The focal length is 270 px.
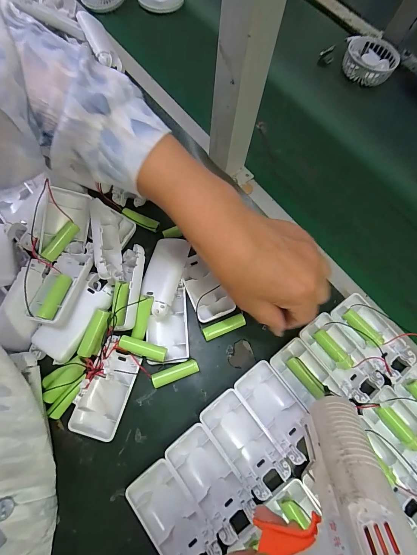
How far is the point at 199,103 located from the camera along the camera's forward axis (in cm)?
57.1

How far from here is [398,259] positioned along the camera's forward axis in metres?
0.378

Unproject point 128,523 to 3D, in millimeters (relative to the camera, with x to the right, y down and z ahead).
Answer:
(-74, 228, 254)

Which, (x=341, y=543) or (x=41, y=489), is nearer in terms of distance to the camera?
(x=341, y=543)

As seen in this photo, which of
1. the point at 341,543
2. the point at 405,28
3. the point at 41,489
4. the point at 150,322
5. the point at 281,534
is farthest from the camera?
the point at 405,28

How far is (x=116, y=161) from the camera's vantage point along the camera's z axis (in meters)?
0.206

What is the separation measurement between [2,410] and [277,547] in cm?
22.4

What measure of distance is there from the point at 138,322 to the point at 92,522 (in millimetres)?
185

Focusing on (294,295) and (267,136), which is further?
(267,136)

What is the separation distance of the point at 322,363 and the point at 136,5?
68.8 cm

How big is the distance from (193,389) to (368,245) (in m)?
0.300

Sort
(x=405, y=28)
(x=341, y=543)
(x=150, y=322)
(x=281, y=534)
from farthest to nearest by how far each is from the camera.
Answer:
(x=405, y=28) → (x=150, y=322) → (x=281, y=534) → (x=341, y=543)

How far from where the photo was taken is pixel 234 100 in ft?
0.996

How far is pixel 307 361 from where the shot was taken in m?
0.301

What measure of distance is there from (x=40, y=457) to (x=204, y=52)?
24.83 inches

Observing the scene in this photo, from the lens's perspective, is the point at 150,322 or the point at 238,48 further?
the point at 150,322

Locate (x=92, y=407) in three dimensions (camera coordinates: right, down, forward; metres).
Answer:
(-0.119, 0.133, 0.281)

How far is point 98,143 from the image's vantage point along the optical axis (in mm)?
202

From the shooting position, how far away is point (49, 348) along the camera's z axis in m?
0.277

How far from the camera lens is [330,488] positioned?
19.6 cm

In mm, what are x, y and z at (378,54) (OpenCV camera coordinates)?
(309, -405, 499)

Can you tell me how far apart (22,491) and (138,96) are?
0.316 meters

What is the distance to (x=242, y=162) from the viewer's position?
0.387 metres
